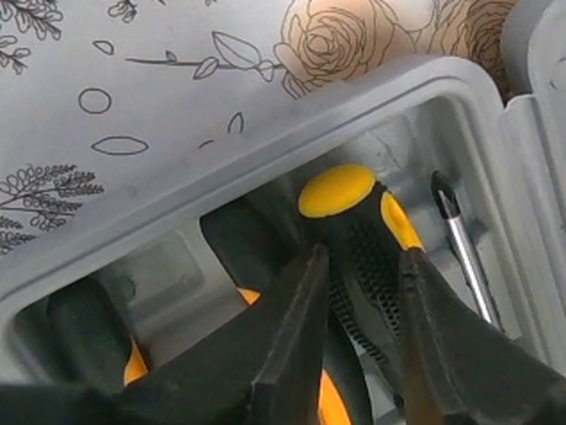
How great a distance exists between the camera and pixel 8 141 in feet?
0.497

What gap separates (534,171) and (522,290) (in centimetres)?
3.4

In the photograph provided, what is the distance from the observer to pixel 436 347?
3.55 inches

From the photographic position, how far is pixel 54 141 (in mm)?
154

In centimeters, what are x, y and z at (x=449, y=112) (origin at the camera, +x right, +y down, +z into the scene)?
(3.7, -2.2, 15.2)

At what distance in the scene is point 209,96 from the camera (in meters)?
0.157

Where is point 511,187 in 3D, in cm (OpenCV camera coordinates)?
(5.4, -0.6, 15.8)

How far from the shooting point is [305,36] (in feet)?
0.513

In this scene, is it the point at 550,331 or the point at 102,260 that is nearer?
the point at 102,260

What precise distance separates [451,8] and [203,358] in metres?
0.111

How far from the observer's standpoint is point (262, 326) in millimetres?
101

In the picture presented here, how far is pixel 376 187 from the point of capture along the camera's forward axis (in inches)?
5.79

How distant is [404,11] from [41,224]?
9.5cm

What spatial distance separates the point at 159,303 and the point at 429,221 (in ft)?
0.223

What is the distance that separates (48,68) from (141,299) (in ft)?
0.185

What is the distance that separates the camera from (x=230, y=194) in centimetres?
14.4

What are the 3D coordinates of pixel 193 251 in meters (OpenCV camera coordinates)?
(-0.020, 0.009, 0.166)

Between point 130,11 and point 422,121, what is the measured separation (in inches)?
2.70

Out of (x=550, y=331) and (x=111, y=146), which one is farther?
(x=550, y=331)

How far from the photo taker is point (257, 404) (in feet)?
0.236
